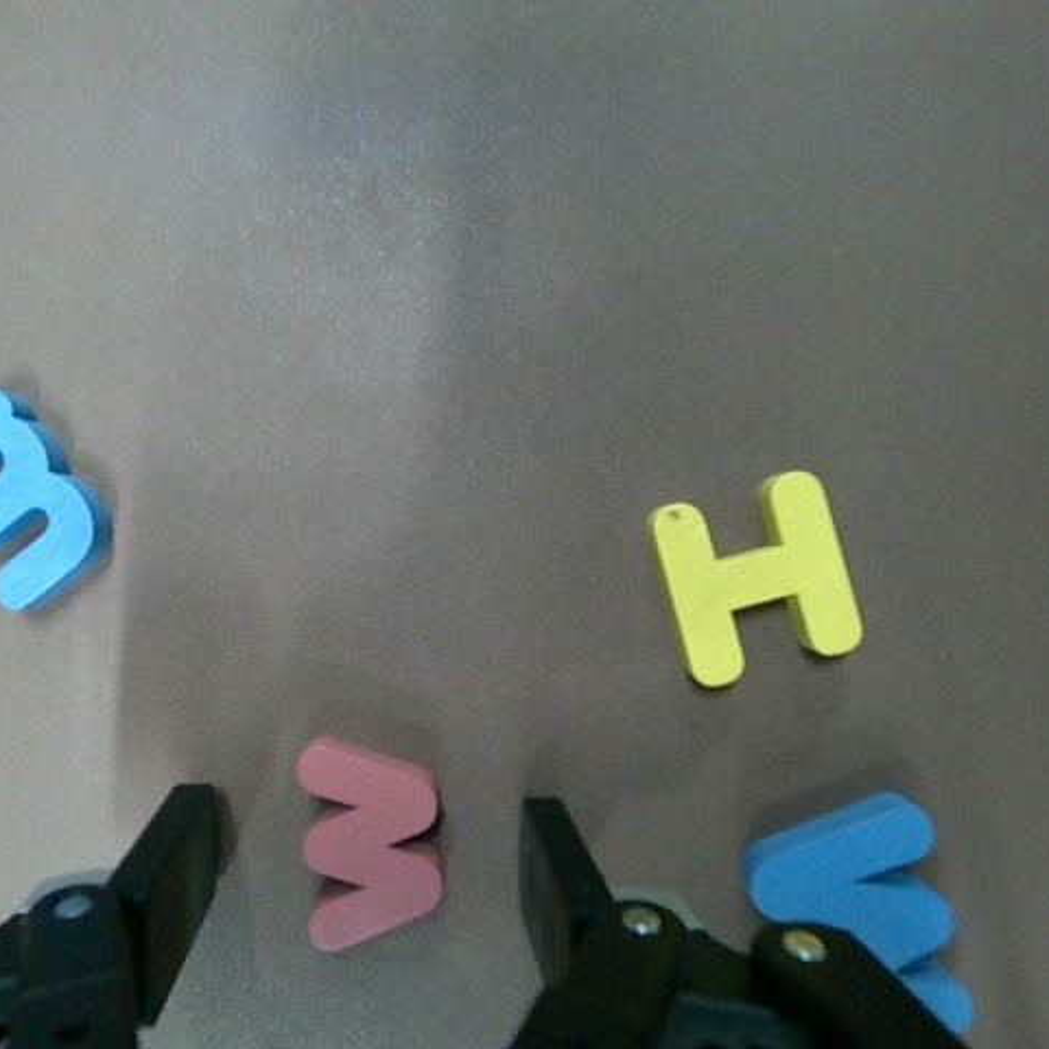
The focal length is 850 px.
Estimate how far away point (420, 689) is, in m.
0.154
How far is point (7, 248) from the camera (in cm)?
16.0
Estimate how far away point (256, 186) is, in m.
0.156
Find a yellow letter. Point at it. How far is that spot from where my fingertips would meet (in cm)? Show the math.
Where the fingertips would meet: pixel (366, 853), depth ≈ 16.4 cm
Yellow letter: pixel (798, 567), depth ≈ 14.3 cm
Ahead = object depth - fingertip depth = 14.3 - 16.4 = -2.1 cm
Right of the fingertips ≈ 7.5 cm
Down from the fingertips ≈ -5.7 cm
Distance = √(ahead² + right² + down²) = √((-2.1)² + 7.5² + (-5.7)²) = 9.7 cm
